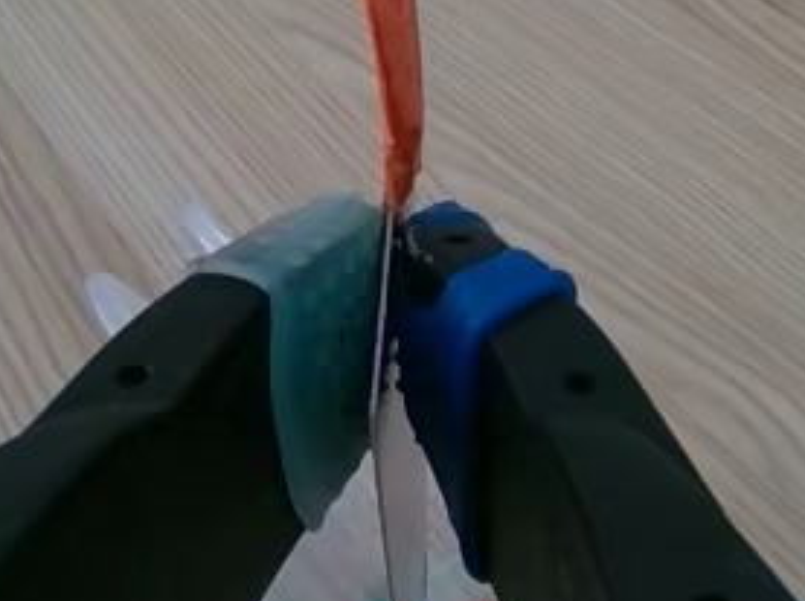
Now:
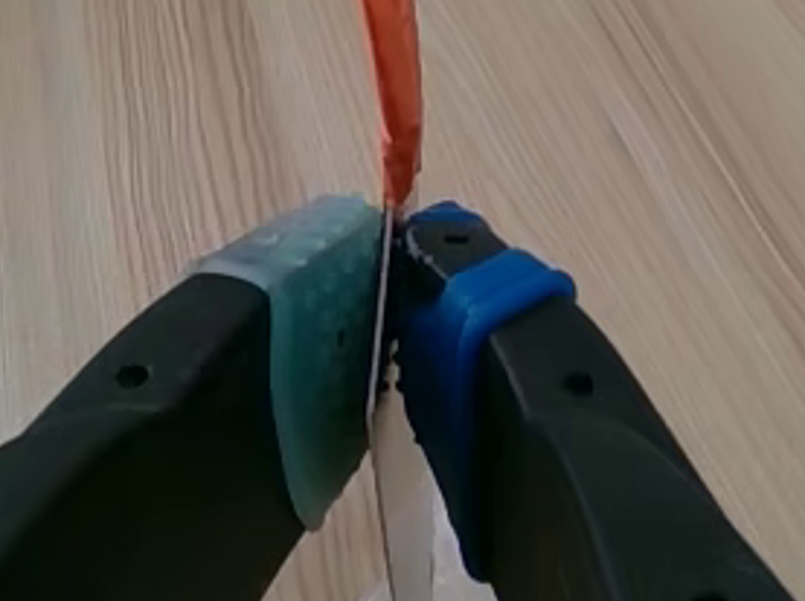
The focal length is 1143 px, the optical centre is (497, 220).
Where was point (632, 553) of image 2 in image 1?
on the gripper
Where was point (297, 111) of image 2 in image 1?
out of view
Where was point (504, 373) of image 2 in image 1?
on the gripper
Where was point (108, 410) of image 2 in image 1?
on the gripper
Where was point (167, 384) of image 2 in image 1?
on the gripper
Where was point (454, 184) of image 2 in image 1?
out of view
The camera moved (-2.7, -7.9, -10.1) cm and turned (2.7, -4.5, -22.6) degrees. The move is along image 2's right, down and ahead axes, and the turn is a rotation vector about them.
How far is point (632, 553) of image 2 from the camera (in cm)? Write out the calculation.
In image 1: it moves with the camera, so can't triangulate
Estimated depth ≈ 7.0 cm
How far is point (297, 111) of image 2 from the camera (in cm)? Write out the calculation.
In image 1: out of view, so can't triangulate
Estimated depth ≈ 53.1 cm
